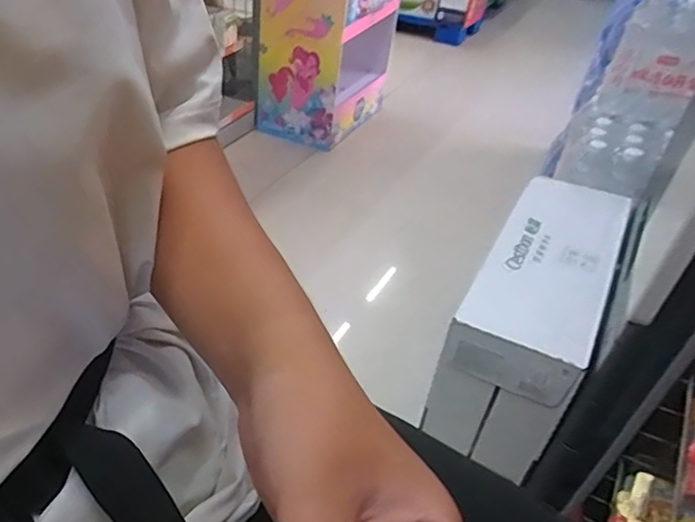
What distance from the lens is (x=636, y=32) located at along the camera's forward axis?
1.343 m

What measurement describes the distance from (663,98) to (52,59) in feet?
4.453

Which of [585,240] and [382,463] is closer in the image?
[382,463]

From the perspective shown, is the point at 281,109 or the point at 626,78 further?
the point at 281,109

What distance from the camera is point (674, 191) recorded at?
122.2 cm

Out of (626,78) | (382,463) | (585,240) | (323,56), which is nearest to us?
(382,463)

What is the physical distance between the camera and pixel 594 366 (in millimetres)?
854

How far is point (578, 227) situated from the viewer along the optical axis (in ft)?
3.698

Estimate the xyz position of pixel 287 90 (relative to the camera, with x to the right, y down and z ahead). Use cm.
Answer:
(-22.6, -58.8, 206.5)

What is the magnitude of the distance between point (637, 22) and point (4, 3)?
4.619 feet

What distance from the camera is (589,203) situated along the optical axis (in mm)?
1232

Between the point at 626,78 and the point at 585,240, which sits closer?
the point at 585,240

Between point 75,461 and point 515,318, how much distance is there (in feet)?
2.509

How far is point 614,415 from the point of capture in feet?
2.798

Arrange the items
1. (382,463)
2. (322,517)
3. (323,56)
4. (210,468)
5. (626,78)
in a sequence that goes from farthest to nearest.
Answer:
(323,56) > (626,78) > (210,468) > (382,463) > (322,517)

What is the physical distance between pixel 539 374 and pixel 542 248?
0.264 meters

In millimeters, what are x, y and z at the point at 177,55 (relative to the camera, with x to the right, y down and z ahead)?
(-96, -114, 319)

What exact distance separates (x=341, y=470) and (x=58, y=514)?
14.9 centimetres

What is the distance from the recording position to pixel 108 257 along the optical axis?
0.840ft

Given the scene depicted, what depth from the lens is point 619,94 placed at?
54.93 inches

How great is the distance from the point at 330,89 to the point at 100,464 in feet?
6.146

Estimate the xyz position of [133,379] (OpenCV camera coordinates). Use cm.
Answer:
(-12.1, 6.7, 30.8)

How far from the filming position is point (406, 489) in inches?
8.35
